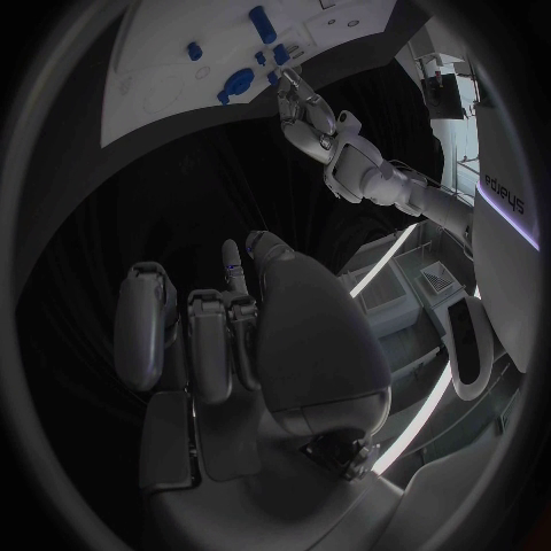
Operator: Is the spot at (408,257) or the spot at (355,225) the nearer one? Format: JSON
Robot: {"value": "spot at (355,225)"}
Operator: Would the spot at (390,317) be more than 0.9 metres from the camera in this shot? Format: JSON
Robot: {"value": true}
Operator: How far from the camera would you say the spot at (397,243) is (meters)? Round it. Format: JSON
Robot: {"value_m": 1.6}
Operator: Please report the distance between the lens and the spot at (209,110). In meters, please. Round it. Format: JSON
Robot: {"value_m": 0.3}
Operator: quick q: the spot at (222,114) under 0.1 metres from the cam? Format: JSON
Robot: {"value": false}
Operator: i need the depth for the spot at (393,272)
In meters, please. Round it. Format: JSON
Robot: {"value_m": 2.1}
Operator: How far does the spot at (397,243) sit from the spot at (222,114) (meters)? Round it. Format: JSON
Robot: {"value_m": 2.2}
